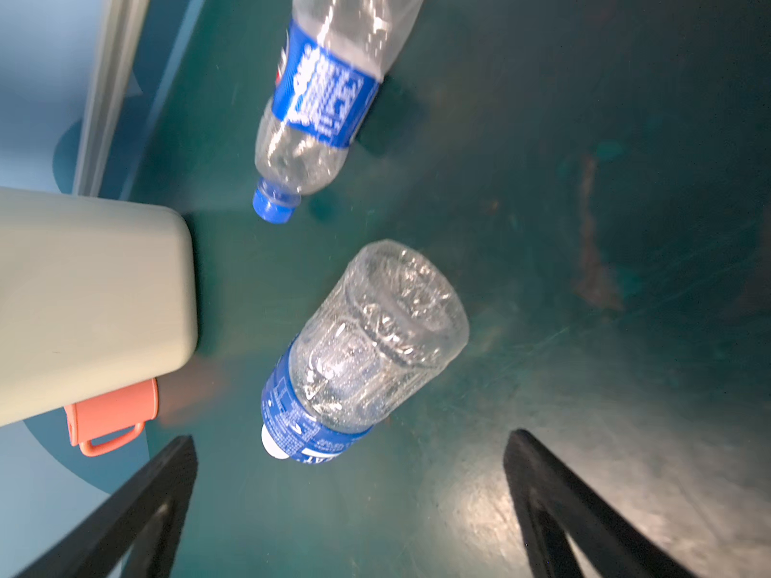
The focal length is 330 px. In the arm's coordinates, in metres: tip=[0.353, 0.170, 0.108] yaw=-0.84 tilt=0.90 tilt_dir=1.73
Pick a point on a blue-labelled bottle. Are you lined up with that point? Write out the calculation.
Blue-labelled bottle: pixel (385, 332)
Going straight down, the gripper lands at: (479, 368)
Gap right in the image ≈ -0.013 m
Gap up in the image ≈ 0.025 m
Image right, in the arm's axes = (cos(yaw), sin(yaw)) = (cos(-0.84), sin(-0.84)) = (0.667, -0.745)
Image up, in the arm's axes = (-sin(yaw), cos(yaw)) = (0.745, 0.667)
Move = gap right · image right + gap up · image up = -0.013 · (0.667, -0.745) + 0.025 · (0.745, 0.667) = (0.010, 0.026) m
Target = tip + move = (0.353, 0.170) + (0.010, 0.026) = (0.363, 0.196) m
Distance to move = √(0.010² + 0.026²) = 0.028 m
Lined up (within 0.02 m)? 0.028 ≥ 0.02, so no
